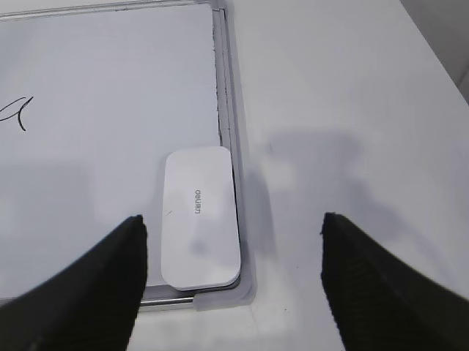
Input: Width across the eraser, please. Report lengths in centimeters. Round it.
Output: 6 centimetres
